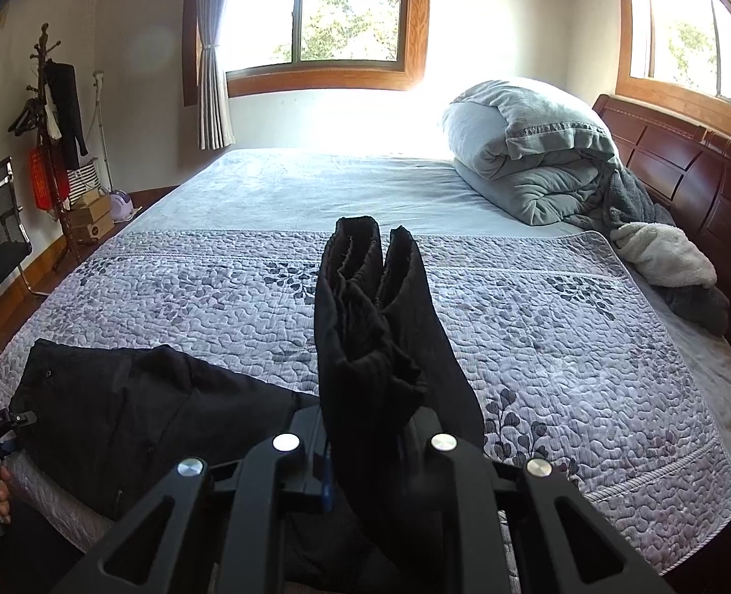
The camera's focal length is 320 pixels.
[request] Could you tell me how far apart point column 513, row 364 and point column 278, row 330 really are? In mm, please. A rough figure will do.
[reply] about 343 millimeters
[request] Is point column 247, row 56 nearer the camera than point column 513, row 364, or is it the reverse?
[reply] point column 513, row 364
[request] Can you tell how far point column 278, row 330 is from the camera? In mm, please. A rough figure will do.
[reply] about 449 millimeters
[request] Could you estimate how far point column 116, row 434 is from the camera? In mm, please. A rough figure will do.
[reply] about 244 millimeters
